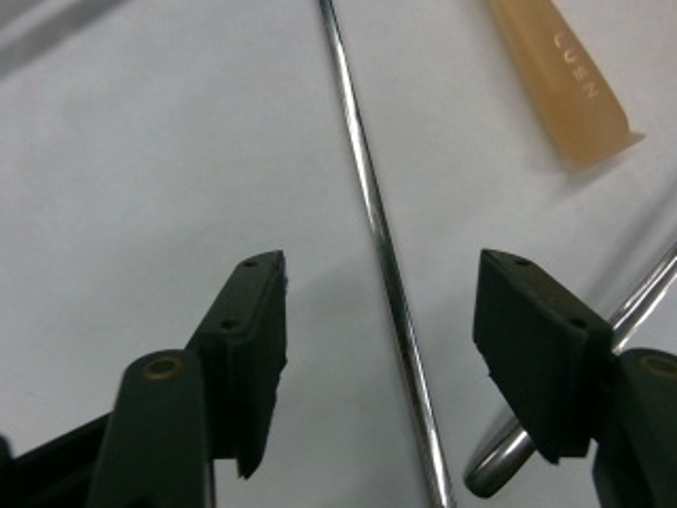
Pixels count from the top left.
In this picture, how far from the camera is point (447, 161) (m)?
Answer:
0.136 m
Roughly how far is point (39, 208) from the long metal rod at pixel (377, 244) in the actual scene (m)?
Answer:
0.100 m
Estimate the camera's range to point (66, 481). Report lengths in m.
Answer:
0.061 m
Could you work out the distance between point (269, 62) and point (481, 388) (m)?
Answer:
0.116 m
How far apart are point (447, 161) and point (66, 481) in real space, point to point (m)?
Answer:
0.117 m
